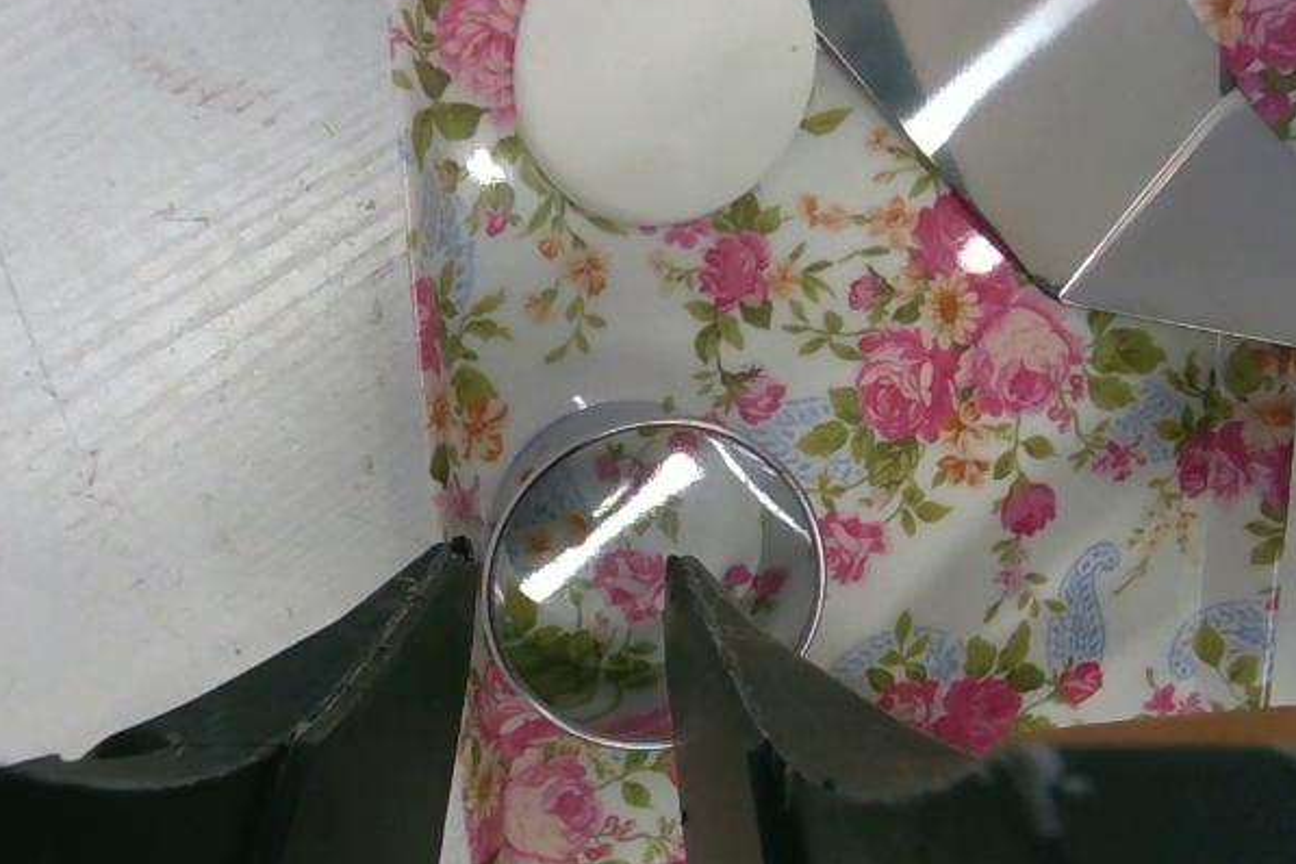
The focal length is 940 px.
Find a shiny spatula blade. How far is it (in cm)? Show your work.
Pixel: (1019, 40)
Endpoints: (1056, 294), (1251, 112)
Size in pixels = √((1251 - 1056)² + (294 - 112)²) = 267 px
True size ≈ 6.5 cm
Distance = focal length × true size / size in pixels = 940 × 6.5 / 267 = 22.9 cm
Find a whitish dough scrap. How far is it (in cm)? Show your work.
Pixel: (667, 55)
Endpoints: (515, 78), (812, 78)
Size in pixels = 812 - 515 = 297 px
True size ≈ 6.5 cm
Distance = focal length × true size / size in pixels = 940 × 6.5 / 297 = 20.6 cm
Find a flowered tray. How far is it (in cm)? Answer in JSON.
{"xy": [1032, 446], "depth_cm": 23.5}
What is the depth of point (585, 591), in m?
0.22
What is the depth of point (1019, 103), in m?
0.22
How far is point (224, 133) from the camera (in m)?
0.19
